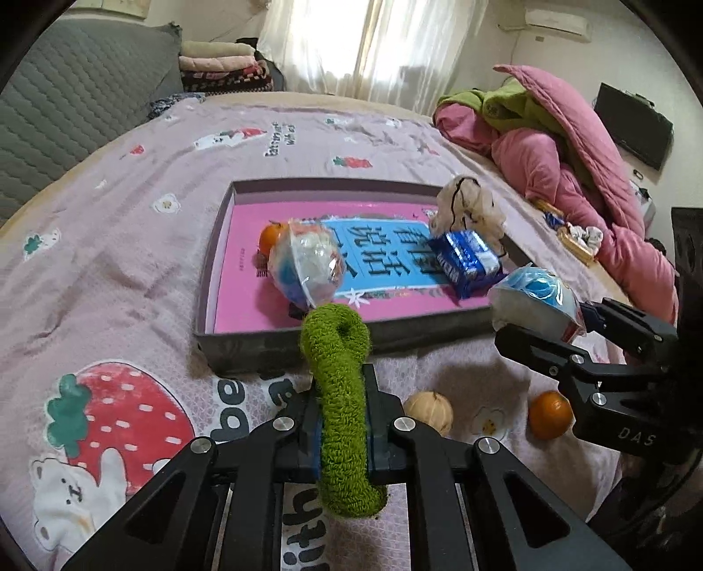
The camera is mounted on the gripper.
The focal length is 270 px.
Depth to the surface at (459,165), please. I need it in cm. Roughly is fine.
55cm.
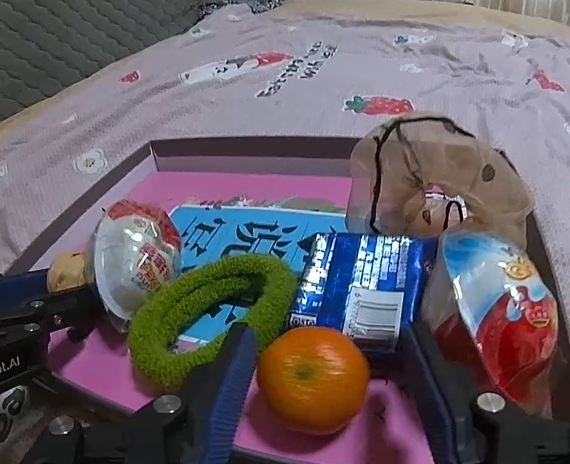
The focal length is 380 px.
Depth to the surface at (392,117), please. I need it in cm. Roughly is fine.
36cm.
